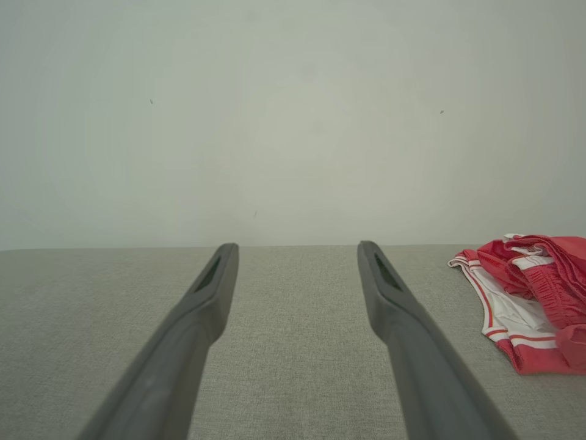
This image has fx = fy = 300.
Is the garment at <564, 299> located more distant from the camera compared to the surface at <510, 78>?
No.
Please compare the surface at <158, 102> and the surface at <102, 225> and say which is nearer to the camera. Reply in plain English.
Closer: the surface at <158, 102>
What is the depth value of the surface at <437, 141>? Reply in plain English.
Roughly 58.7 centimeters from the viewpoint.
From the garment at <564, 299>, how far is the surface at <226, 191>? Reply in plain English.
Roughly 59.4 centimeters.
Looking at this photo, what's the depth of the surface at <195, 237>? Reply in plain English.
That's 71.5 centimeters.
what is distance between the surface at <158, 102> and the surface at <162, 106>
Reply in plain English.
Estimated: 1.1 centimeters.
If you stretched a string from the surface at <102, 225> straight to the surface at <437, 141>, how long would it be? Reply in plain English.
approx 77.8 centimeters
